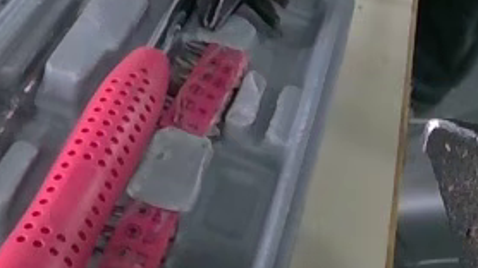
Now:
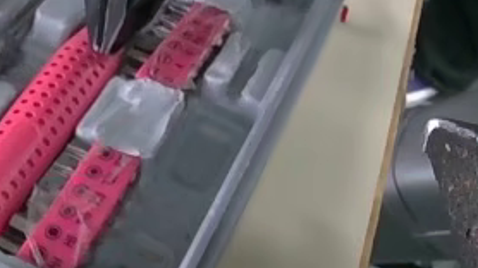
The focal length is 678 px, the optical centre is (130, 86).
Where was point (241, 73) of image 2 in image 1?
[262, 113]
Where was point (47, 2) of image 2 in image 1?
[55, 54]
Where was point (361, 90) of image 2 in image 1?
[373, 117]
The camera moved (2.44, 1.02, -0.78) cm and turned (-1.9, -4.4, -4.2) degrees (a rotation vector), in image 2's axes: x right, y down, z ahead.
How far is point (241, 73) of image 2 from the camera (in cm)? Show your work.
In image 1: (262, 113)
Lens distortion: small
Without the rotation = (262, 113) rotated by (1.9, 4.4, 4.2) degrees = (315, 102)
Shift in x = 315 - 241 = 74 px
Pixels from centre = 315 - 130 = 185 px
Depth = (focal length * move right - pixels from centre * move ahead) / shift = (678 * 2.44 - 185 * (-0.78)) / 74 = (1654.32 - (-144.3)) / 74 = 1798.62 / 74 = 24.3 cm
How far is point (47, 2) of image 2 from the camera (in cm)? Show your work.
In image 1: (55, 54)
Lens distortion: small
Without the rotation = (55, 54) rotated by (1.9, 4.4, 4.2) degrees = (111, 28)
Shift in x = 111 - 47 = 64 px
Pixels from centre = 111 - 130 = -19 px
Depth = (focal length * move right - pixels from centre * move ahead) / shift = (678 * 2.44 - (-19) * (-0.78)) / 64 = (1654.32 - 14.82) / 64 = 1639.5 / 64 = 25.6 cm
